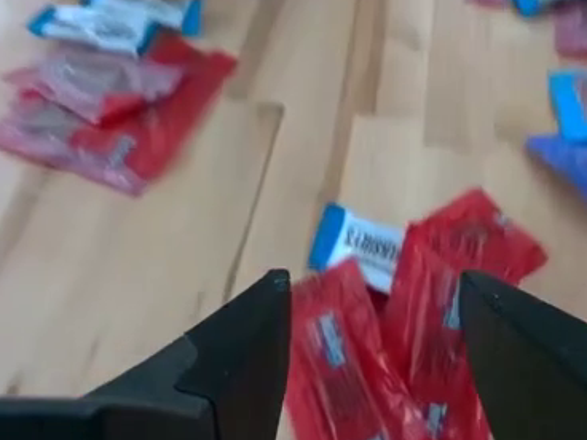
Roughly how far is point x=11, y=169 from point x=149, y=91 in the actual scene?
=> 91 millimetres
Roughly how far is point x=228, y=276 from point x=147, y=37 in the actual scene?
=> 191 millimetres
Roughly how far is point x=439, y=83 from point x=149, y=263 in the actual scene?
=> 213 millimetres
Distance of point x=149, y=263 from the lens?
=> 273 millimetres
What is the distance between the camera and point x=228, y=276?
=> 266 millimetres
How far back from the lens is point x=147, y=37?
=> 357 millimetres
